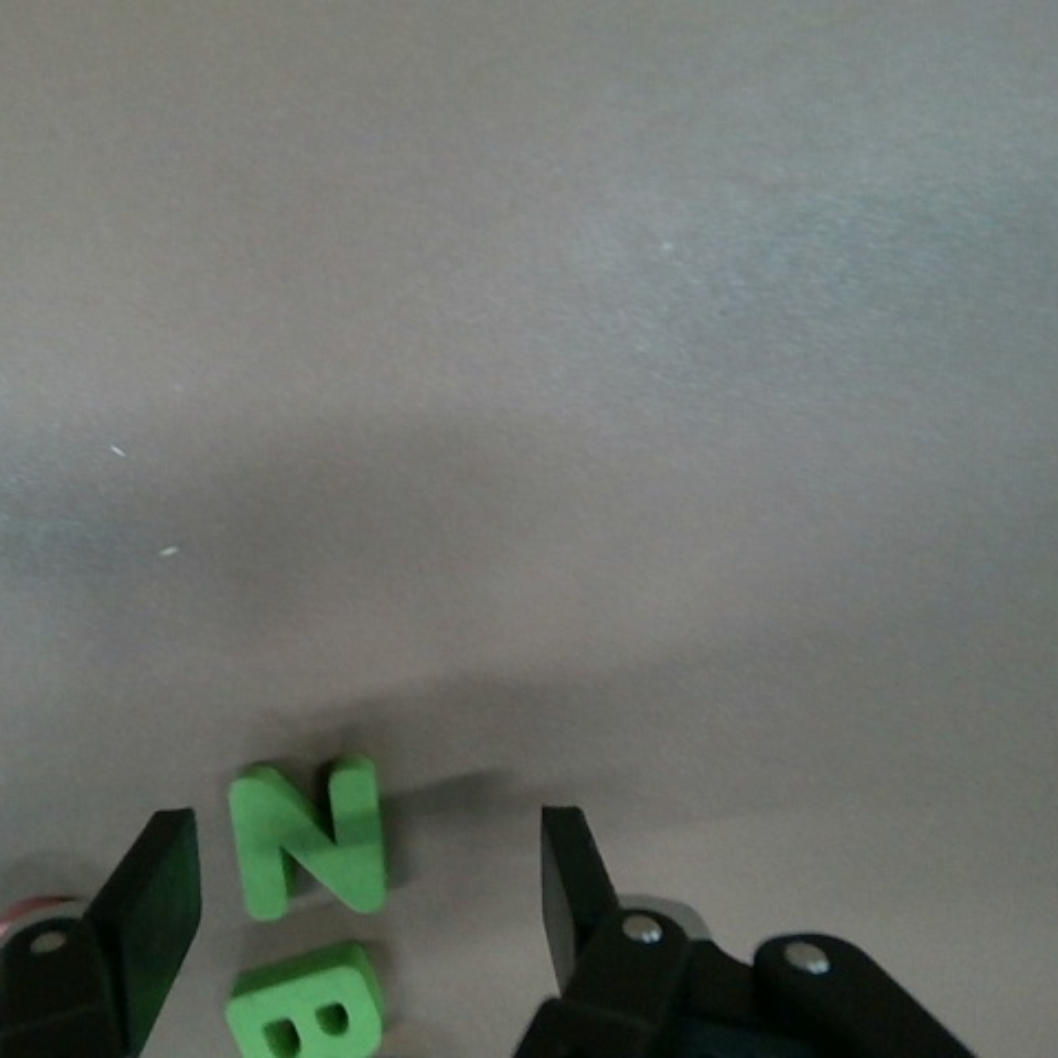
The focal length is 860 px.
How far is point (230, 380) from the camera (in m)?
0.17
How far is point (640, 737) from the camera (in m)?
0.17
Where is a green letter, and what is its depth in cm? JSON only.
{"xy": [278, 827], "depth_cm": 17.3}
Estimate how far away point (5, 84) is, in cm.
16.0
